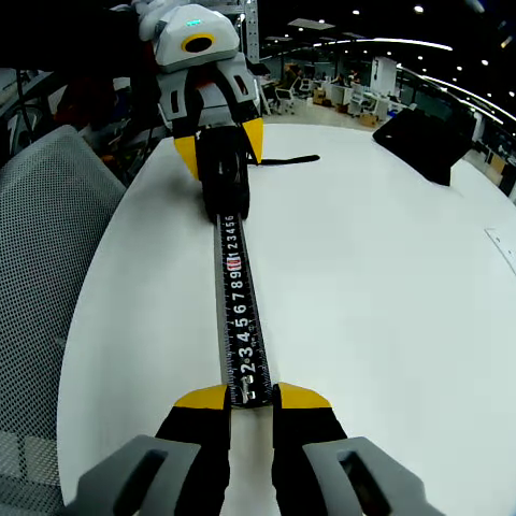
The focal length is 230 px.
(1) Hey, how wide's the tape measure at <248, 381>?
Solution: 2.4 cm.
